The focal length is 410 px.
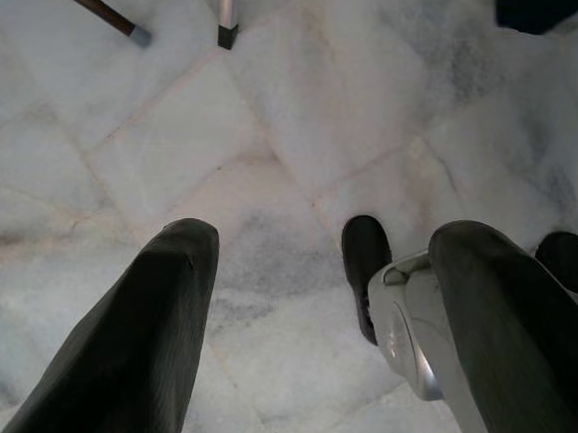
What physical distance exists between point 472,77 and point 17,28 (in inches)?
27.45

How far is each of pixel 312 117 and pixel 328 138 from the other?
40mm

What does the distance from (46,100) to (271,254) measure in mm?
419

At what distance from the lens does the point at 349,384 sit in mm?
621

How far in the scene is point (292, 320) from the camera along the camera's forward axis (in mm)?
621

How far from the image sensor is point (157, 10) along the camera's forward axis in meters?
0.609

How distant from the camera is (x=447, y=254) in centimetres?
9.3

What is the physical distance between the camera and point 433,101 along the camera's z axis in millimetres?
606

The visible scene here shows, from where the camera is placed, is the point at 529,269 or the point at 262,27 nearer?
the point at 529,269

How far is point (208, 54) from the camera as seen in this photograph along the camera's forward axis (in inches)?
23.99

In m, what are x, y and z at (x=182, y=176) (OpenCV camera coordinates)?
(-0.161, -0.060, 0.619)

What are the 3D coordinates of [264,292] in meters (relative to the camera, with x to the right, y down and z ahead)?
(-0.037, 0.116, 0.621)

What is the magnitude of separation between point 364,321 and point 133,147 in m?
0.437

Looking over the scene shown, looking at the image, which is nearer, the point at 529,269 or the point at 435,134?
the point at 529,269

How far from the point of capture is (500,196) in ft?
1.991

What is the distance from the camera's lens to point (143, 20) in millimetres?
610

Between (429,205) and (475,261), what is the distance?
55.9 centimetres

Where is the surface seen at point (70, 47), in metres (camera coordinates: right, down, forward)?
(-0.332, -0.258, 0.617)

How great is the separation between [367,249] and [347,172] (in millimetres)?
120

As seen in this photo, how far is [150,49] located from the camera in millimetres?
611
